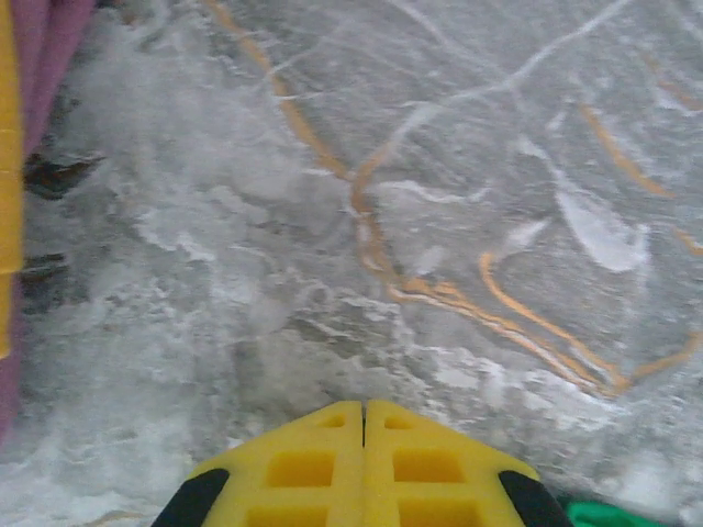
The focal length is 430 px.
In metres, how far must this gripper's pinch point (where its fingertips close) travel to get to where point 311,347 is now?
0.02

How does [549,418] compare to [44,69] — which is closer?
[44,69]

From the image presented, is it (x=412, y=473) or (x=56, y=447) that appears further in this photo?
(x=56, y=447)

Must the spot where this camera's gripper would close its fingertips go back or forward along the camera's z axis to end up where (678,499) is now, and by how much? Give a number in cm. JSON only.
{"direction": "forward", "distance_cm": 1.8}

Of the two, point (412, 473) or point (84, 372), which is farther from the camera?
point (84, 372)

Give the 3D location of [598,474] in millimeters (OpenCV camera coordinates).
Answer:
(61, 53, 108)

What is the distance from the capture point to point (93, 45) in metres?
0.09

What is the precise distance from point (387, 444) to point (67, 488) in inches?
2.98

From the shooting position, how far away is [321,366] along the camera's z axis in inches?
3.85

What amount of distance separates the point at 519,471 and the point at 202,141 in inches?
3.34

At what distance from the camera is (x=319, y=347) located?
0.320 feet

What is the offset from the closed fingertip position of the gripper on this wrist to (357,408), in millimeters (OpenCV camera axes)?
(-1, -7, -8)

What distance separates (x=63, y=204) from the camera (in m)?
0.09

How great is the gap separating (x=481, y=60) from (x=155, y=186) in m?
0.08

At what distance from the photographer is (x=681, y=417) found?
109 millimetres

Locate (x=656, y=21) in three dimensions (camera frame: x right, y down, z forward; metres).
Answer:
(0.070, -0.056, 0.099)

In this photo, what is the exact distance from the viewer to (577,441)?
0.11 m

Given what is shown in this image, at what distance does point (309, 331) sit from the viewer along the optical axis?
0.10 m

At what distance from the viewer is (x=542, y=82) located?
98mm

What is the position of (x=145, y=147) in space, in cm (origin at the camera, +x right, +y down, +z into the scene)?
(-4.4, -2.5, 9.0)

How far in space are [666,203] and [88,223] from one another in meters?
0.13

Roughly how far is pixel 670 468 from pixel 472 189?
0.09 meters

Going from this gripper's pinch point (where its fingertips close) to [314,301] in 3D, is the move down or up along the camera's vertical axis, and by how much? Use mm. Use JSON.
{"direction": "up", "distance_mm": 27}

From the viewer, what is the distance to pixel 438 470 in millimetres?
72

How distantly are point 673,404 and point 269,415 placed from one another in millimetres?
101
